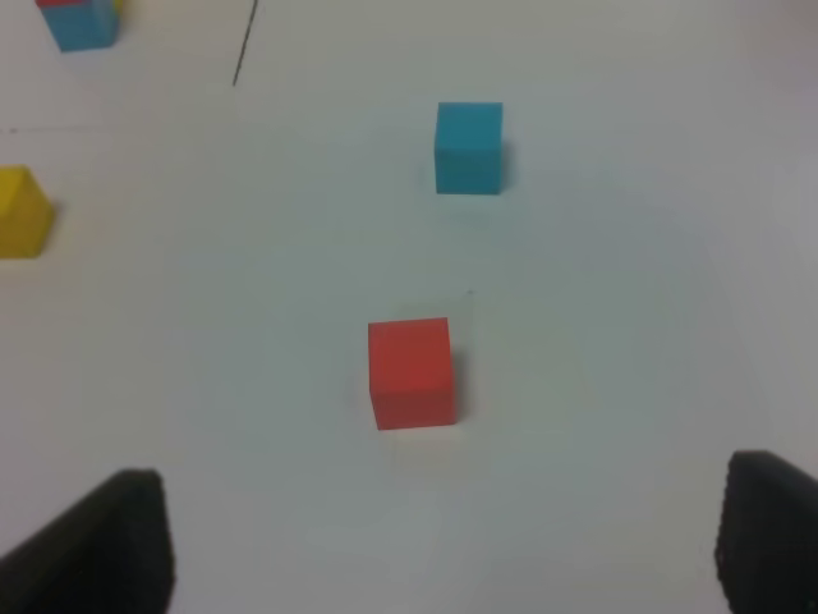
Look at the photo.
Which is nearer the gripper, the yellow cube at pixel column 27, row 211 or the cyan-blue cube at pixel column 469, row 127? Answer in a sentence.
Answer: The cyan-blue cube is nearer.
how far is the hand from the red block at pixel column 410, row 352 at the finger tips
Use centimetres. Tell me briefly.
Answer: Around 25.2 centimetres, I'd say.
